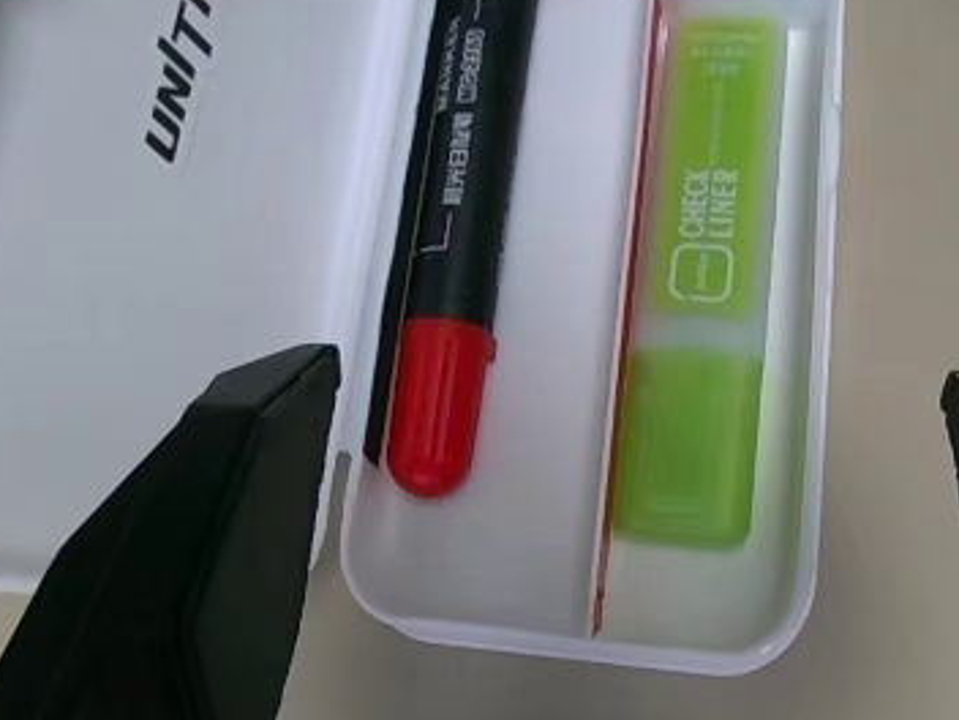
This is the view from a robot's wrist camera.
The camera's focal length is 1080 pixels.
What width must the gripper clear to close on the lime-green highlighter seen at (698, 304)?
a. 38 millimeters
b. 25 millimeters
b
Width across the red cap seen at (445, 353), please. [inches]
0.6 inches
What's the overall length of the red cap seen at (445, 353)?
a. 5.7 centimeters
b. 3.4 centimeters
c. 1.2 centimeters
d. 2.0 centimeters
b
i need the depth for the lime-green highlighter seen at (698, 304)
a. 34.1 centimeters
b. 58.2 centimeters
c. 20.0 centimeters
c
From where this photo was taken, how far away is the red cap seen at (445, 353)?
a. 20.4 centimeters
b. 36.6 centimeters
a
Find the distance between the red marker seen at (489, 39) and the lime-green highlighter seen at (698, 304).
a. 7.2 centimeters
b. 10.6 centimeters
a
